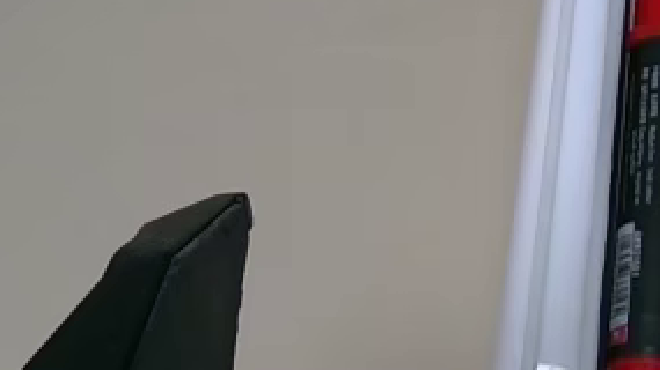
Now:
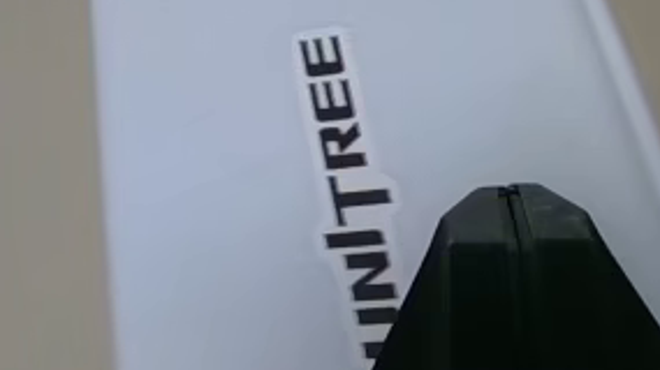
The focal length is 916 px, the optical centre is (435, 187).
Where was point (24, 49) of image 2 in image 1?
[504, 10]
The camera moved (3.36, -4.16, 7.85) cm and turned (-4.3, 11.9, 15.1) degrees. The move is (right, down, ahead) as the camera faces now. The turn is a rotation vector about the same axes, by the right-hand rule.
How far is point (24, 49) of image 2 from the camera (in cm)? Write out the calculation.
In image 1: (504, 10)
Lens distortion: small
Without the rotation = (504, 10) rotated by (4.3, -11.9, -15.1) degrees = (255, -51)
Parallax in x = 255 − 24 = 231 px
Pixels from centre = 255 − 435 = -180 px
Depth = (focal length × move right − pixels from centre × move ahead) / parallax = (916 × 3.36 − (-180) × 7.85) / 231 = (3077.76 − (-1413)) / 231 = 4490.76 / 231 = 19.4 cm
